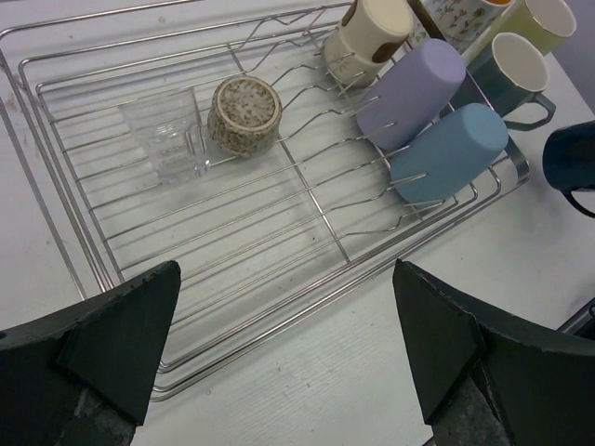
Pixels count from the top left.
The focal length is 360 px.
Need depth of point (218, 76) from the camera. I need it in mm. Point (218, 76) has a depth from the camera of 418 millimeters.
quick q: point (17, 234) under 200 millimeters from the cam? no
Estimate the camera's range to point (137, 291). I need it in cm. The z-distance from the camera to point (137, 291) is 11.3 centimeters.
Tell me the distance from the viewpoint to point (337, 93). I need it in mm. Measured from the camera, point (337, 93) is 461 millimeters away.
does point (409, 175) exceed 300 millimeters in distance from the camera yes
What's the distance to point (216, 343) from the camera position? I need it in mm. From the viewpoint of this photo, point (216, 343) is 331 millimeters away.
